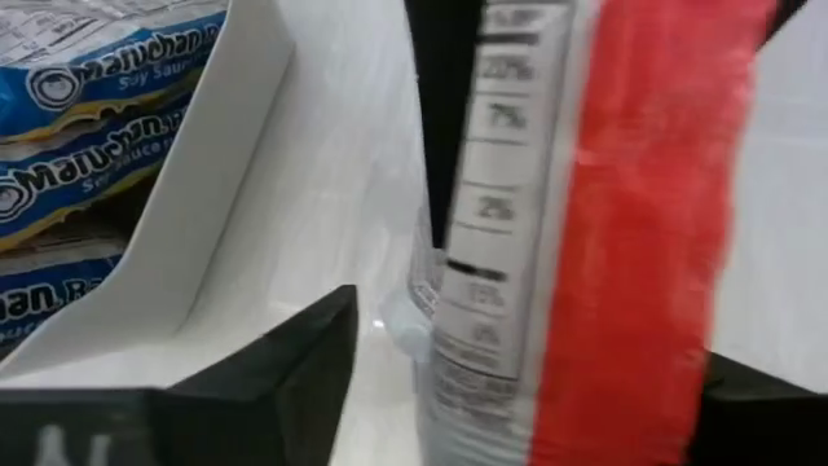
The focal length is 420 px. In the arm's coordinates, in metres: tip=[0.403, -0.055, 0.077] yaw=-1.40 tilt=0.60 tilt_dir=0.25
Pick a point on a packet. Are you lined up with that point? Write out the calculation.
Packet: pixel (98, 56)
Where the gripper would land if it went straight down: (450, 323)
Offset right in the image ≈ -0.114 m
Offset up in the image ≈ 0.082 m
Image right, in the arm's axes = (cos(yaw), sin(yaw)) = (cos(-1.40), sin(-1.40)) = (0.170, -0.985)
Image up, in the arm's axes = (-sin(yaw), cos(yaw)) = (0.985, 0.170)
Move = offset right × image right + offset up × image up = -0.114 × (0.170, -0.985) + 0.082 × (0.985, 0.170) = (0.061, 0.126) m
Goal = tip + move = (0.403, -0.055) + (0.061, 0.126) = (0.464, 0.071) m
Distance to move = √(0.061² + 0.126²) = 0.140 m
Lined up (within 0.02 m)? 0.140 ≥ 0.02, so no
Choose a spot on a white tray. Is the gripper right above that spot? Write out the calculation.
White tray: pixel (133, 311)
Where the gripper would land if it went straight down: (450, 323)
Offset right in the image ≈ -0.117 m
Offset up in the image ≈ 0.003 m
Image right, in the arm's axes = (cos(yaw), sin(yaw)) = (cos(-1.40), sin(-1.40)) = (0.170, -0.985)
Image up, in the arm's axes = (-sin(yaw), cos(yaw)) = (0.985, 0.170)
Move = offset right × image right + offset up × image up = -0.117 × (0.170, -0.985) + 0.003 × (0.985, 0.170) = (-0.017, 0.116) m
Goal = tip + move = (0.403, -0.055) + (-0.017, 0.116) = (0.386, 0.061) m
Distance to move = √((-0.017)² + 0.116²) = 0.117 m
Lined up (within 0.02 m)? 0.117 ≥ 0.02, so no
